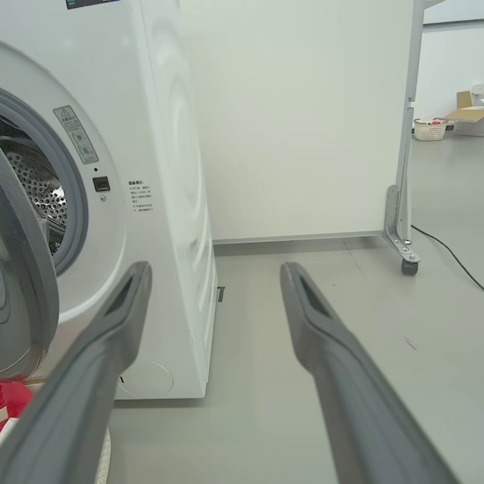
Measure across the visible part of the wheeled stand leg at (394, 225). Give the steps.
Physical size ≈ 27.7 cm
Opposite edges: (387, 197), (409, 275)
Size in pixels = sqrt((409 - 387)^2 + (275 - 197)^2) = 81 px
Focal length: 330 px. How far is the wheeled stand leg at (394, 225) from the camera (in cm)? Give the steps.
Depth = focal length * physical size / size in pixels = 330 * 27.7 / 81 = 112.9 cm
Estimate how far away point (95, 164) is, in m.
0.491
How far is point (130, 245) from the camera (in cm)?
52.8
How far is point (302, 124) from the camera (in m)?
1.020
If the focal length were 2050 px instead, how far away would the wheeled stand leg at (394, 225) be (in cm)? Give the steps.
Depth = focal length * physical size / size in pixels = 2050 * 27.7 / 81 = 701.0 cm
